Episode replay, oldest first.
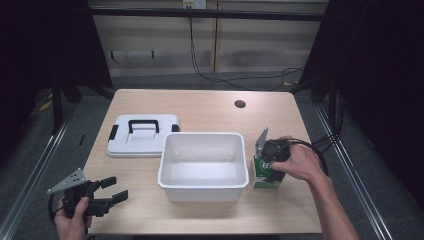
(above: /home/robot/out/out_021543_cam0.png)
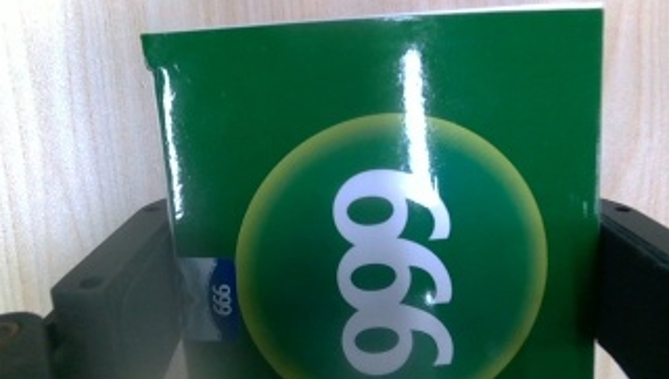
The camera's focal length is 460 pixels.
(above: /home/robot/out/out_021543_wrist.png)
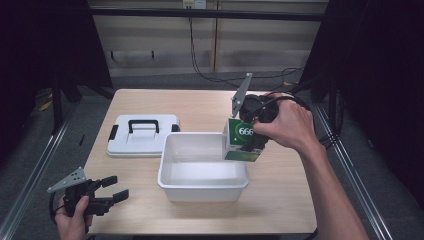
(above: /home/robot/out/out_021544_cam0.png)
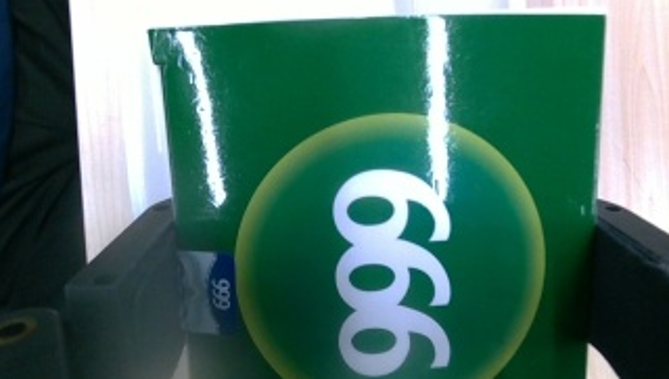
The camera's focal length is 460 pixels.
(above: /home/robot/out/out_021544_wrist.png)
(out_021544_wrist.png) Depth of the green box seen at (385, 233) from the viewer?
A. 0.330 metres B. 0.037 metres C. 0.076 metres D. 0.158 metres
C
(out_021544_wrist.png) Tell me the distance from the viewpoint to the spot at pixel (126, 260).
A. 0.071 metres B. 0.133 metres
A
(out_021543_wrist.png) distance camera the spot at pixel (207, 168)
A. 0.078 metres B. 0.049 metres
A
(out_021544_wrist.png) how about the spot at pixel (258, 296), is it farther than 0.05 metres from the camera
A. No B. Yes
B
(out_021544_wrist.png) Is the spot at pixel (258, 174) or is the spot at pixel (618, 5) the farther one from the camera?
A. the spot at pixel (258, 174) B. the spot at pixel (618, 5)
B
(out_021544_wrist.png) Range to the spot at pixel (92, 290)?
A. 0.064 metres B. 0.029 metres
A
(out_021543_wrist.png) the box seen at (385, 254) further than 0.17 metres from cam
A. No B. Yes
A
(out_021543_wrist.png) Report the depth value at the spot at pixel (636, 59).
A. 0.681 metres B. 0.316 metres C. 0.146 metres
C
